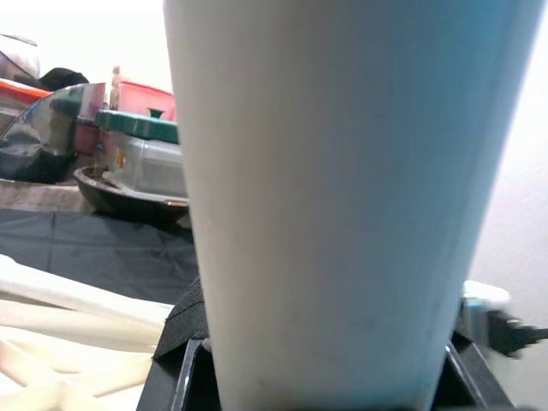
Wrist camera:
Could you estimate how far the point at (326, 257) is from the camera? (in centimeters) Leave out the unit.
4.8
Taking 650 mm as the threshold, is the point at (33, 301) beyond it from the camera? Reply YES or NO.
NO
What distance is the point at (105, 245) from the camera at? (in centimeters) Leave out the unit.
74.2
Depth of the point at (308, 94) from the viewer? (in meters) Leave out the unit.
0.040
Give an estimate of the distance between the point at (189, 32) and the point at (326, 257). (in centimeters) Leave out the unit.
3.4
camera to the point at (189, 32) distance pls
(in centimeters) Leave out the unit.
4.3
